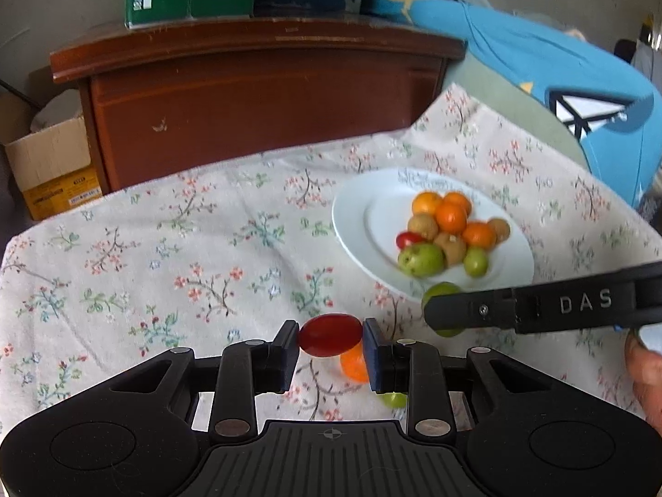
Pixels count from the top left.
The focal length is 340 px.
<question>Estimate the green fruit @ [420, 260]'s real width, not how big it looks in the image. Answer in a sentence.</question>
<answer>I'd estimate 1.5 inches.</answer>
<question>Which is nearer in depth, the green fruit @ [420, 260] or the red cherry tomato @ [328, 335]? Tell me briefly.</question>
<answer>The red cherry tomato, by the look of it.</answer>
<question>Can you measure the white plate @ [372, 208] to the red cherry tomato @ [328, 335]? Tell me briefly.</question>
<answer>About 8.3 inches apart.</answer>
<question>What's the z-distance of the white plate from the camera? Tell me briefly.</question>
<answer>About 13.3 inches from the camera.</answer>
